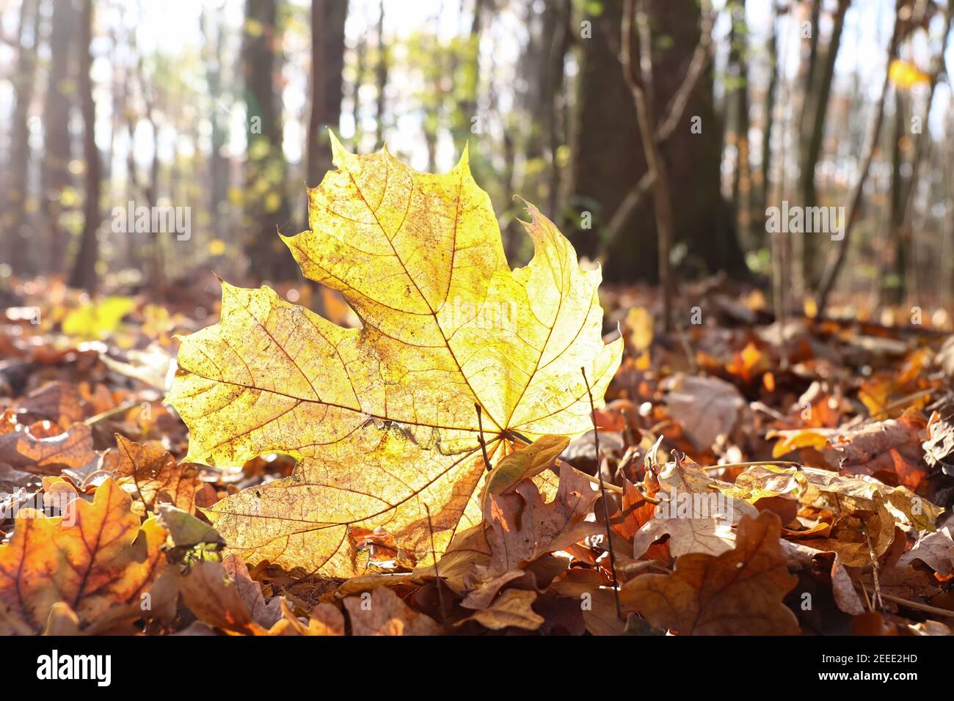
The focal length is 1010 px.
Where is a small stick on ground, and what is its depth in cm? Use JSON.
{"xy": [605, 498], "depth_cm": 34.0}
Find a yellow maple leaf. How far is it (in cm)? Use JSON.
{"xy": [390, 367], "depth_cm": 35.6}
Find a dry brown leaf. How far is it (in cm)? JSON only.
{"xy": [723, 587], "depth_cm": 31.3}
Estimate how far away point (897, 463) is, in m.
0.426
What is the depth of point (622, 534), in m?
0.363
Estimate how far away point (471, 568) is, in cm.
34.1
